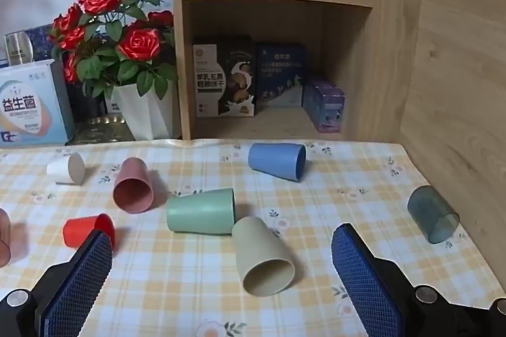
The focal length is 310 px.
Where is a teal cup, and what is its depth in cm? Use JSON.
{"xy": [208, 212], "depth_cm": 46.2}
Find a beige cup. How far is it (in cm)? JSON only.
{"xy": [273, 278], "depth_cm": 40.1}
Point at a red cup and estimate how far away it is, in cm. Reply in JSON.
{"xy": [76, 230], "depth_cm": 43.0}
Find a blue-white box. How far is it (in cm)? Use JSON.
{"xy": [25, 97], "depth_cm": 75.2}
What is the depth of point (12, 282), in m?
0.385
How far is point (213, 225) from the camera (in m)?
0.463
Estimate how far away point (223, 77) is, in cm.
86.9
